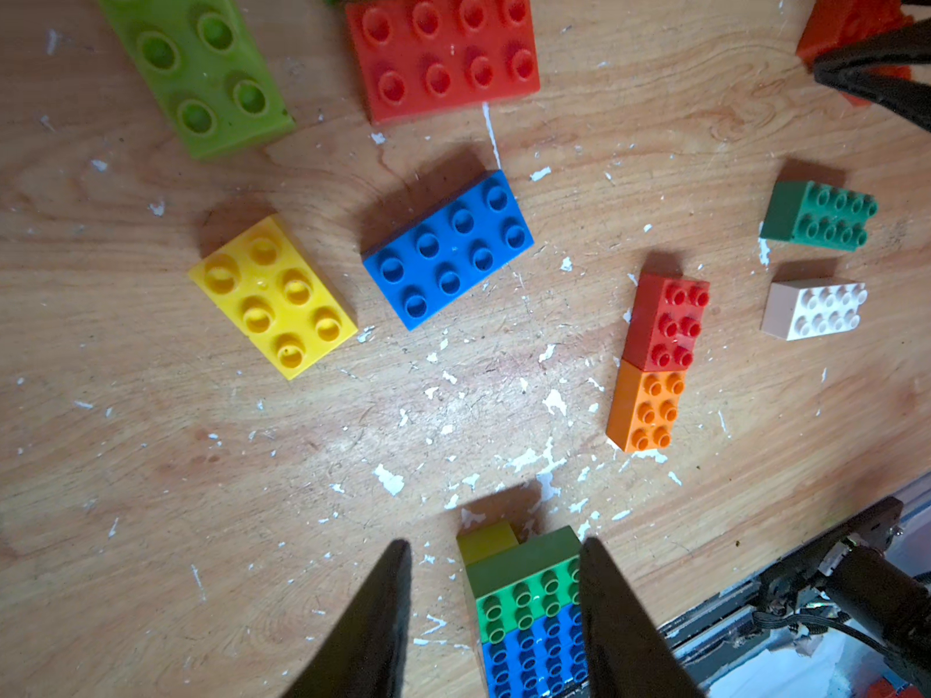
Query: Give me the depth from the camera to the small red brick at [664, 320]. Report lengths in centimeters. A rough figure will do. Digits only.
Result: 21
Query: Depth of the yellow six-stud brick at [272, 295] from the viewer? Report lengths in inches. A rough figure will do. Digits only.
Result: 5
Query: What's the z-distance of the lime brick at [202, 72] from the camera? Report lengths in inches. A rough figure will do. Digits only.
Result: 4
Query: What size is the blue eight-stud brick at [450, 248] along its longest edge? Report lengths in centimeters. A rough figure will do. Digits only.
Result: 6
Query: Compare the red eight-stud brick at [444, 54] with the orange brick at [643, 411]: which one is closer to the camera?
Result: red eight-stud brick
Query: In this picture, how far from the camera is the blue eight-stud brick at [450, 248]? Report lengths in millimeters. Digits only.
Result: 155
